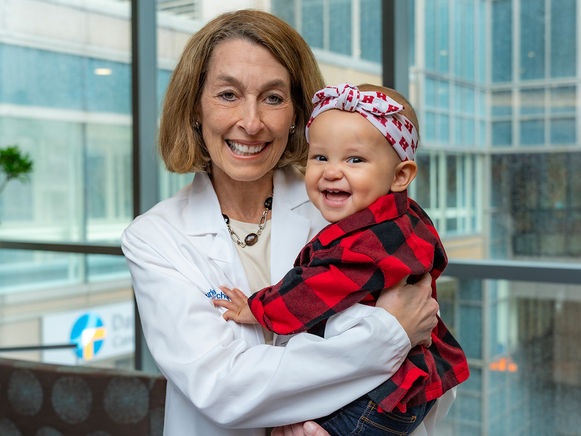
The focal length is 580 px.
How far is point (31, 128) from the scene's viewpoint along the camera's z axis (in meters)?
4.99

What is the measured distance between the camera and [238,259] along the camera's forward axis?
1.52m

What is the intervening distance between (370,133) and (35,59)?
4.45 m

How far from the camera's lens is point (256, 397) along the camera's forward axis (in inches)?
46.6

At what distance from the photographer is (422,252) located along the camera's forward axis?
128 cm

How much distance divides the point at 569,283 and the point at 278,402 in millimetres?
1937

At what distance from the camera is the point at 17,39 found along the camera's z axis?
5.00 m

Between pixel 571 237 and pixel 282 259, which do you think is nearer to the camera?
pixel 282 259

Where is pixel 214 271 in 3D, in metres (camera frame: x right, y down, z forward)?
(-0.19, 0.14, 1.48)

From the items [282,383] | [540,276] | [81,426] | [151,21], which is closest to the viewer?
[282,383]

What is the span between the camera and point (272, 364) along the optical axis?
120cm

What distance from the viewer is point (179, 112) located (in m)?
1.59

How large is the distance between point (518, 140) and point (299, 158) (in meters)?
1.73

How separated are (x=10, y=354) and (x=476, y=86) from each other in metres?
4.29

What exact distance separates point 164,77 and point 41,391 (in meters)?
2.50

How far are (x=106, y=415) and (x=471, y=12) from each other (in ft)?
8.62

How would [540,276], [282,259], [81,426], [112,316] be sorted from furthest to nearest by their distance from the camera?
[112,316] > [540,276] > [81,426] > [282,259]

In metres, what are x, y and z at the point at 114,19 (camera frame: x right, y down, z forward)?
(-1.35, -1.52, 4.42)

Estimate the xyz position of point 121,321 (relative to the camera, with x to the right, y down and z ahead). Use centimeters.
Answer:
(-136, 84, 466)

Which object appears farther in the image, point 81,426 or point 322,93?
point 81,426

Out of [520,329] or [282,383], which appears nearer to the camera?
[282,383]

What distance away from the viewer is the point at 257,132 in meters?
1.47

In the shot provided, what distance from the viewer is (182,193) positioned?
166cm
